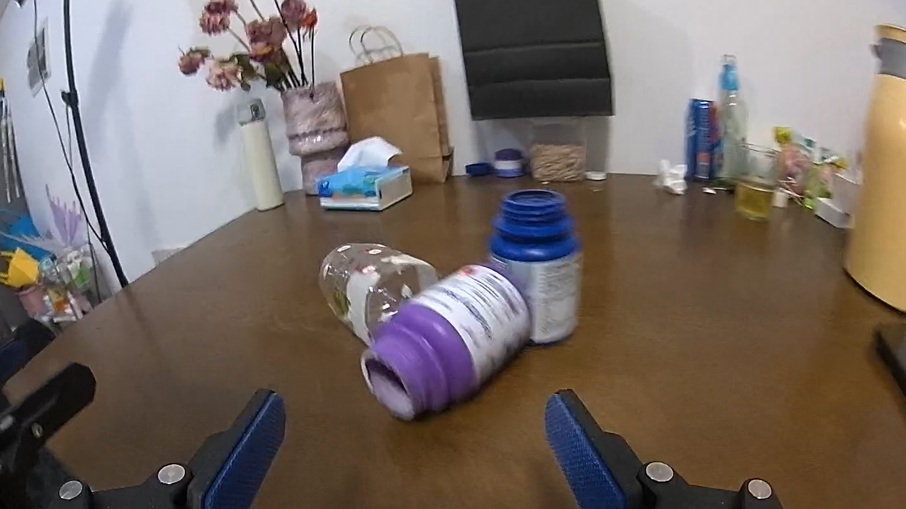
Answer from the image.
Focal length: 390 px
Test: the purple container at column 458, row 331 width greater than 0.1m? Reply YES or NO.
NO

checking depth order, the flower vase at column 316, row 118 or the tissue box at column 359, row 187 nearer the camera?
the tissue box

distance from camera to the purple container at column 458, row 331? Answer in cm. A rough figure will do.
roughly 20cm

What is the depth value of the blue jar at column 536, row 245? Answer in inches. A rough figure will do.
roughly 9in

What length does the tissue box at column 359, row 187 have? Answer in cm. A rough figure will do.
roughly 16cm

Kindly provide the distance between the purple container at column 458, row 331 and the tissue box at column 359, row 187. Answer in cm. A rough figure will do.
roughly 46cm

